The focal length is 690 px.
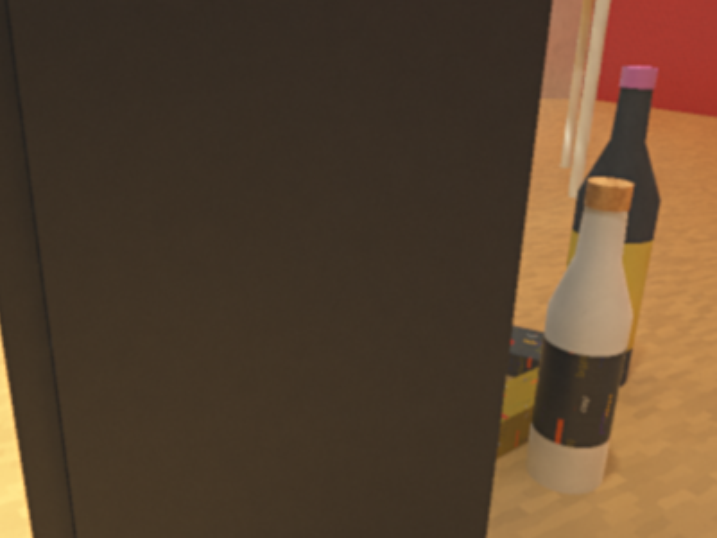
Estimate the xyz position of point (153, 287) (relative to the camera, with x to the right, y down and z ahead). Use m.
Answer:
(-0.071, 0.007, 0.247)

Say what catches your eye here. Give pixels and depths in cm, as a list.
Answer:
- bottle (583, 350): 47.3 cm

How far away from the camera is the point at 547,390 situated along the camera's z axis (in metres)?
0.499

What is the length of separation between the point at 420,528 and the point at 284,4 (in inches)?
9.90

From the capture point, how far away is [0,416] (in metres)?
0.592

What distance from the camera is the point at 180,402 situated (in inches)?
10.42

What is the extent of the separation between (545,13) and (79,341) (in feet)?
0.721

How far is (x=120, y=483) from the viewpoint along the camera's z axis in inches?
10.39

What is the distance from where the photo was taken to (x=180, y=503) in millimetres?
278

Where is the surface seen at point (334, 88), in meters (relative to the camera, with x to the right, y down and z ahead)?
(-0.008, -0.065, 0.254)

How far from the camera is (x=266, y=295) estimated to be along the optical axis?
0.267 metres

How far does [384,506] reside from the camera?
1.082 feet

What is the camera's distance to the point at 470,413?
0.337 meters
